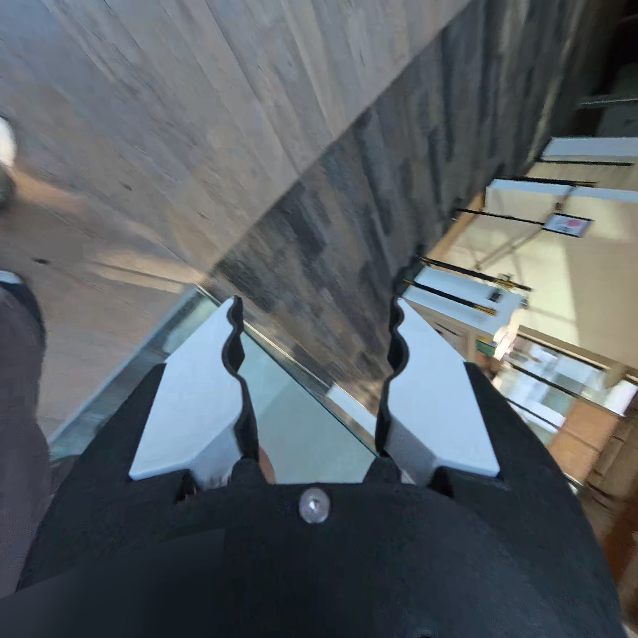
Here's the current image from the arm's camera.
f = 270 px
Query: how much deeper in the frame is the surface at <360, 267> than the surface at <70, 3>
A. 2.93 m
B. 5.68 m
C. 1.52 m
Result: C
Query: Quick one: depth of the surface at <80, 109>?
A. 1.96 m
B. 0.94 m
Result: B
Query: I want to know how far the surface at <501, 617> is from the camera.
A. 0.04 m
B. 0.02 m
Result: A
